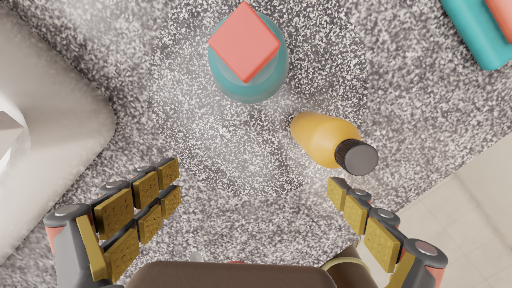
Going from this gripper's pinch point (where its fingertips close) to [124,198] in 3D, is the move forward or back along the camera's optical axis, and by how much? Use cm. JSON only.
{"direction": "back", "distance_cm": 6.6}

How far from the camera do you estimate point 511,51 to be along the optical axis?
24.1 cm

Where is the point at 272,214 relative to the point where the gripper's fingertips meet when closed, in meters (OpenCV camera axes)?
(0.032, 0.092, 0.163)

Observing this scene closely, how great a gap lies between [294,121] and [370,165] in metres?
0.143

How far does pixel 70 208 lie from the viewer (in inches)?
3.21

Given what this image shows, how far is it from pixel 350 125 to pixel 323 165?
0.149 feet

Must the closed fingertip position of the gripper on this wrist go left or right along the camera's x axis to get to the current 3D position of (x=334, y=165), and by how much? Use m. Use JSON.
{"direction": "right", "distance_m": 0.078}

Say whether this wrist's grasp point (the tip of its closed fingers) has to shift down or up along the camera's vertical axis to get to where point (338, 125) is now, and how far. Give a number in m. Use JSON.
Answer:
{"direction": "up", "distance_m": 0.052}

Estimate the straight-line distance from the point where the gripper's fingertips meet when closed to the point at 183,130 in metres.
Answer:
0.180

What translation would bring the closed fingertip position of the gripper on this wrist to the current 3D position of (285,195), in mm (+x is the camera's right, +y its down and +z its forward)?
(54, 55, 154)

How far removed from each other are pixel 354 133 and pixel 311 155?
4.4cm

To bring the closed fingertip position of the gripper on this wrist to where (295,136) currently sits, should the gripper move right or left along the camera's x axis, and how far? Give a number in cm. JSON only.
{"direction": "right", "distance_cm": 5.6}

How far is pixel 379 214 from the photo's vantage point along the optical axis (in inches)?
4.18

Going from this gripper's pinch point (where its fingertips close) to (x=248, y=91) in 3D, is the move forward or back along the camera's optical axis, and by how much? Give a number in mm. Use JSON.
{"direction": "forward", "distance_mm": 53}

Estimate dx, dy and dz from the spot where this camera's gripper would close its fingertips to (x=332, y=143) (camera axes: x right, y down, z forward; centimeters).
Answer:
(7.0, -3.6, -0.3)

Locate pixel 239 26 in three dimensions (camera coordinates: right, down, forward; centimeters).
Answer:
(-1.5, -10.5, 16.3)

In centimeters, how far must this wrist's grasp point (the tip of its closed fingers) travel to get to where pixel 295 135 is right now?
11.0

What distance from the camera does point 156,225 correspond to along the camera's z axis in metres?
0.129

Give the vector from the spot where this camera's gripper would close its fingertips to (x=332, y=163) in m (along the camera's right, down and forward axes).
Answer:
(0.075, -0.017, 0.007)

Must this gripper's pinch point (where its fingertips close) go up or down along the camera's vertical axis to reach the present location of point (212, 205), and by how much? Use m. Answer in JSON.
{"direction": "down", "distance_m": 0.074}
